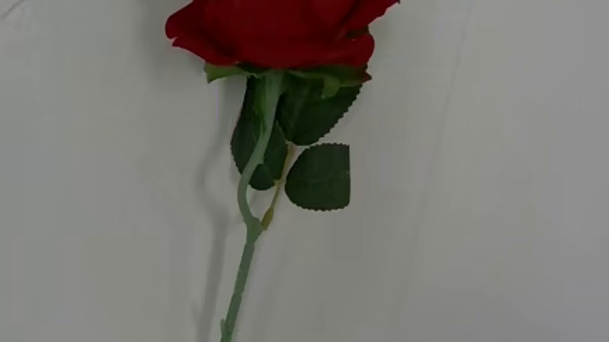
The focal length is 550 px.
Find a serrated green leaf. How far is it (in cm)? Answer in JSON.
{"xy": [317, 178], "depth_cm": 26.7}
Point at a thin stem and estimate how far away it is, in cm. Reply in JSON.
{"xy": [271, 84], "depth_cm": 24.7}
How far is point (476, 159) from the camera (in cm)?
31.5
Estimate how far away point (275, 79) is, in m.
0.244
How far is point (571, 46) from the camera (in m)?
0.311
